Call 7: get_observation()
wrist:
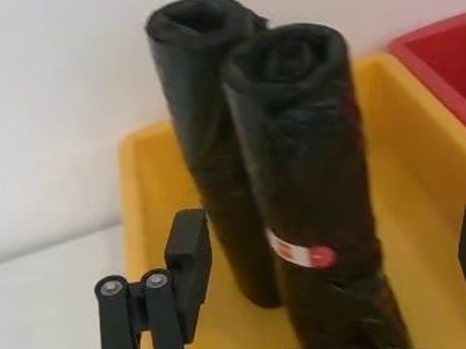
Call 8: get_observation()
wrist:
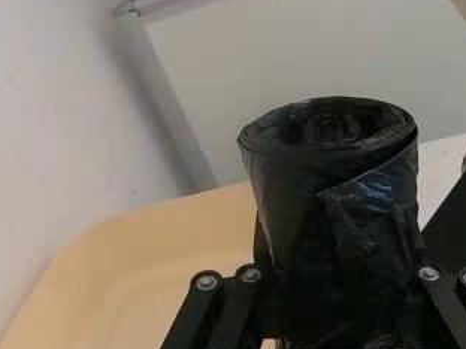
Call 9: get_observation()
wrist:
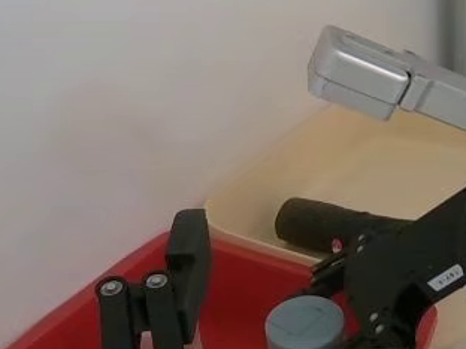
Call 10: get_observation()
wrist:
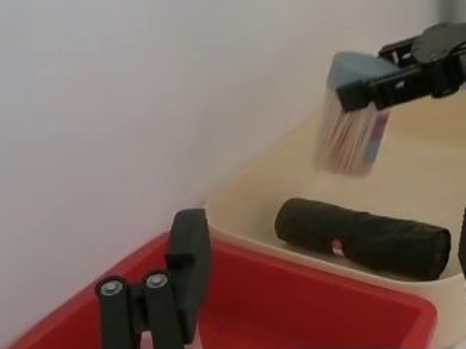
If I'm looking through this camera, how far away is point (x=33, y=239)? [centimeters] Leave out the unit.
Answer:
41.8
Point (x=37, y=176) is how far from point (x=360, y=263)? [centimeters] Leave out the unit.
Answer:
26.8
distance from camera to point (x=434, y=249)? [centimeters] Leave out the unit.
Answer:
45.7
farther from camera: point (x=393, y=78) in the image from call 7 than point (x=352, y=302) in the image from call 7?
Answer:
yes
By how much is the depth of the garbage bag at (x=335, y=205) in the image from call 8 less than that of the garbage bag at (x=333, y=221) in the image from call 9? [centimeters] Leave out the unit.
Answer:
38.9
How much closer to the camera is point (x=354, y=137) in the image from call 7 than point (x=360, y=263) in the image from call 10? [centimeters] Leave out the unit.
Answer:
31.2
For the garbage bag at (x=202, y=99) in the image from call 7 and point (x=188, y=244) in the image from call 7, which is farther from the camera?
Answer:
garbage bag at (x=202, y=99) in the image from call 7
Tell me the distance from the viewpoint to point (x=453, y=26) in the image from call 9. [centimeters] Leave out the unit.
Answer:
101.4
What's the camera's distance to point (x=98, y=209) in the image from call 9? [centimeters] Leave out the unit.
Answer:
45.8
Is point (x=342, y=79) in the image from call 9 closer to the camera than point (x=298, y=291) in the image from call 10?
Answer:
yes
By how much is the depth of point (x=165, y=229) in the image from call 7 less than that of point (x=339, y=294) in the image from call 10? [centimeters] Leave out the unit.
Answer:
6.1
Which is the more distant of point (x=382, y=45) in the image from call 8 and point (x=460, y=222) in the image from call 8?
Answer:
point (x=382, y=45) in the image from call 8
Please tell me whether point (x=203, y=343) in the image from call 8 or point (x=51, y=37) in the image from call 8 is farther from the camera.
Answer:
point (x=51, y=37) in the image from call 8
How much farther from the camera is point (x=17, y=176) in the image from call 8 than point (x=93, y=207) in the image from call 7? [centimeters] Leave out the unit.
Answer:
21.4
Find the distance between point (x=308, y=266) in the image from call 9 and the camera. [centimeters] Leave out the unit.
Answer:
43.0
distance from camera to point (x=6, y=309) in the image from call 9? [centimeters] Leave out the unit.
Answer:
40.8
